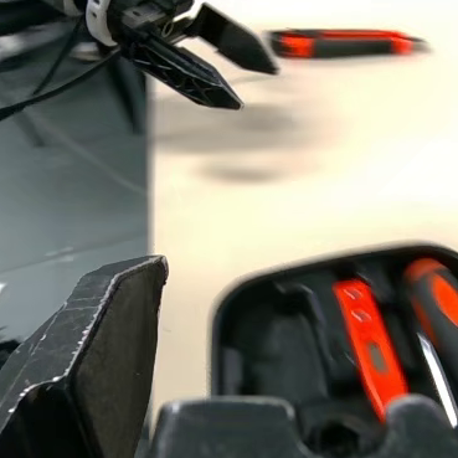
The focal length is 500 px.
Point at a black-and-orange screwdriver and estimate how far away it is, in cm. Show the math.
Pixel: (293, 42)
Edges: (271, 44), (426, 44)
Size in the image = 426 - 271 = 155 px
True size ~ 15.2 cm
Distance = focal length * true size / size in the image = 500 * 15.2 / 155 = 49.0 cm
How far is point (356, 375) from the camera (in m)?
0.223
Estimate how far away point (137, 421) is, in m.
0.078
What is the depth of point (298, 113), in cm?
39.9
